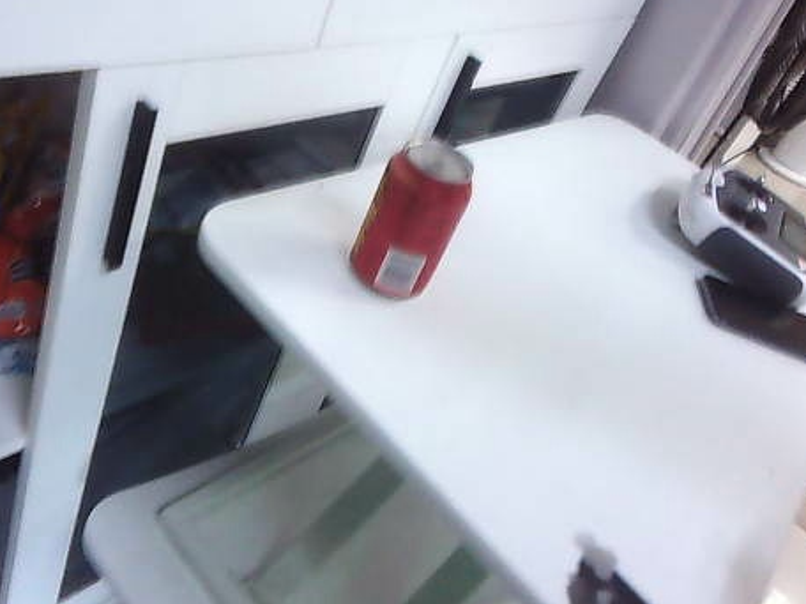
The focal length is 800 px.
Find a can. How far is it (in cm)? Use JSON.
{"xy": [423, 191], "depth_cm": 54.9}
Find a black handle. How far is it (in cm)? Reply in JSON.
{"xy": [144, 115], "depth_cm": 55.7}
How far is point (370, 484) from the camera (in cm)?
83.1
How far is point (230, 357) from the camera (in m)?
0.902
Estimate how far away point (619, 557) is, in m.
0.486
